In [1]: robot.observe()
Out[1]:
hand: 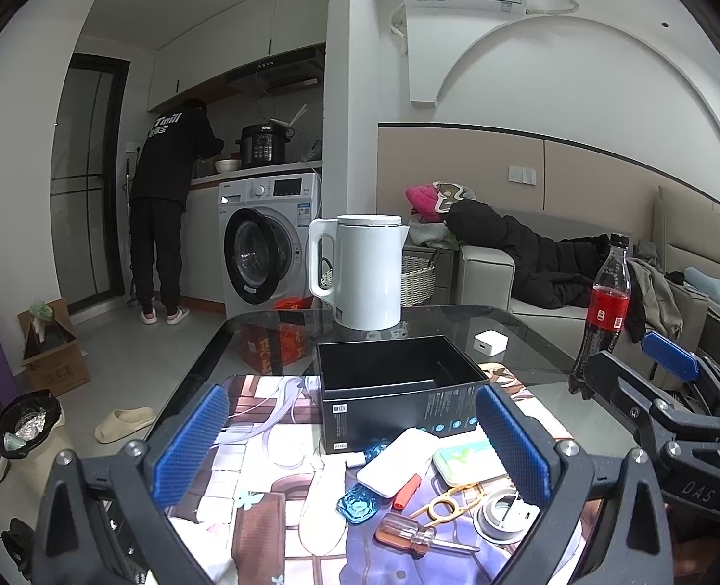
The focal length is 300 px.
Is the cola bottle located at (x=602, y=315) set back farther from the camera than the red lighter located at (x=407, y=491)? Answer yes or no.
Yes.
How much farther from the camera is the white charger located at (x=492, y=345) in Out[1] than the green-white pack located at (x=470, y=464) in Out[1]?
Around 244 mm, I think.
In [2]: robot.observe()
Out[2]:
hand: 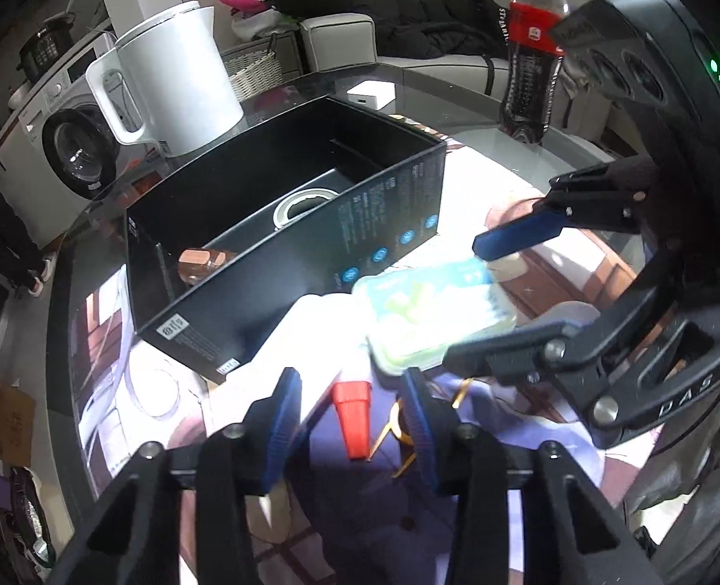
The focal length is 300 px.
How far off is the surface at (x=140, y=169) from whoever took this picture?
358 mm.
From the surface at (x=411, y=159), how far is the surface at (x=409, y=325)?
Roughly 80 mm.
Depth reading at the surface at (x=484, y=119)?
The depth is 298 mm.
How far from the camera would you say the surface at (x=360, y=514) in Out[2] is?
Estimated at 114 mm.
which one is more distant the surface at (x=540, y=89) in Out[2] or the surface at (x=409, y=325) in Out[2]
The surface at (x=540, y=89) in Out[2] sits farther back.
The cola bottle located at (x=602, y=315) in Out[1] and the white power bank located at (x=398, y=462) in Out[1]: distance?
The distance is about 324 mm.
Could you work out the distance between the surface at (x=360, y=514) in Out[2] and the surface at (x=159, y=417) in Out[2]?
The distance is about 137 mm.
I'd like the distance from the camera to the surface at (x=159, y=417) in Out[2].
Looks like 147 mm.
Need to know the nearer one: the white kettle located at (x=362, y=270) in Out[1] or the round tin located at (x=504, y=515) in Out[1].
The round tin, I think.
